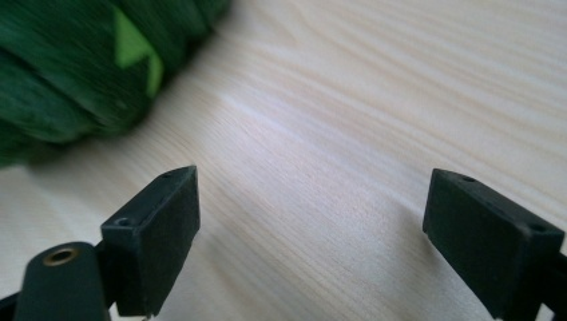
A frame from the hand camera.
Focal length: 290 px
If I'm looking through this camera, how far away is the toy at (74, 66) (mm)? 99
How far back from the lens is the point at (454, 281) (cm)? 9.6
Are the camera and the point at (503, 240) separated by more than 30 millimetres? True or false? True.
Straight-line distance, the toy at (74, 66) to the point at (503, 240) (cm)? 13.4
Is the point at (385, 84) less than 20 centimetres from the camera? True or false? True.
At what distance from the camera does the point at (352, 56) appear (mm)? 147
